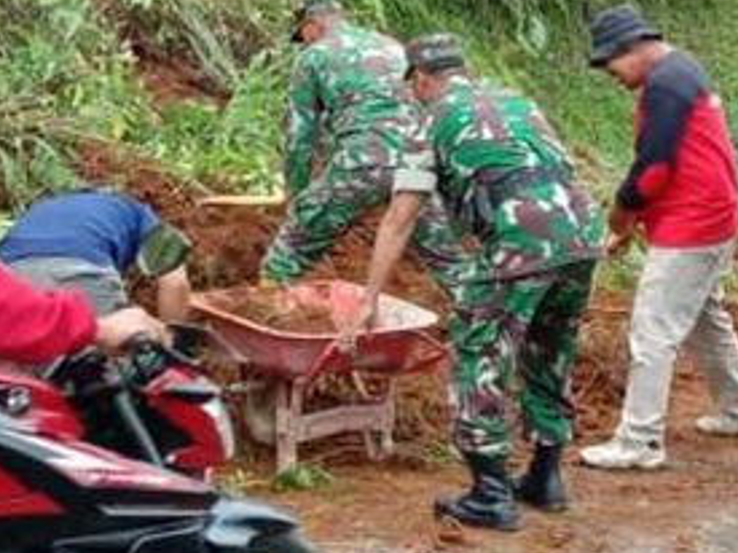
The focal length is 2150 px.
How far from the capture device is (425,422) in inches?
363

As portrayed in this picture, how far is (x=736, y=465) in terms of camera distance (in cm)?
900

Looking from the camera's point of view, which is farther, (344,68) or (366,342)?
(344,68)

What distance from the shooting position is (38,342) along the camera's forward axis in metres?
4.11

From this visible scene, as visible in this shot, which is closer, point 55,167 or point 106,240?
point 106,240

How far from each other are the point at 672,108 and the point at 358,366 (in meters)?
1.59

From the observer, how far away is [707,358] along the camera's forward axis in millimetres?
9465

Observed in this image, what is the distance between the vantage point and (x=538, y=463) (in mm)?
8190

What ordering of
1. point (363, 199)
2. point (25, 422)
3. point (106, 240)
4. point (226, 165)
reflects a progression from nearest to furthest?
point (25, 422) < point (106, 240) < point (363, 199) < point (226, 165)

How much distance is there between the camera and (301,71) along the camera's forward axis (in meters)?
10.1

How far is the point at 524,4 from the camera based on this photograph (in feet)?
56.0

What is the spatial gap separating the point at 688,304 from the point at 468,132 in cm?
152

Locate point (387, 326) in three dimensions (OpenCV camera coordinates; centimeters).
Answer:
(7, 19, 836)

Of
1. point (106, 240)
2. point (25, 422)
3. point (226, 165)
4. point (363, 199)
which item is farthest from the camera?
point (226, 165)

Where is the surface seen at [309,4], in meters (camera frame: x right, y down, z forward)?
(-0.30, -1.39, 10.93)

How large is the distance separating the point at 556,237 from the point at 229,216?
2.94 meters

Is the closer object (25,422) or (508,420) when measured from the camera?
(25,422)

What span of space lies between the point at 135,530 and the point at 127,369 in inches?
13.7

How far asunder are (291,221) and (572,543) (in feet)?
8.23

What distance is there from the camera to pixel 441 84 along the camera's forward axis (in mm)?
7886

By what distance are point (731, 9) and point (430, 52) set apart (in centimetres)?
1251

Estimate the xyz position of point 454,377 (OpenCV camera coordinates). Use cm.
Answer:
(32, 37, 794)

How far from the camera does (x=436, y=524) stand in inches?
311
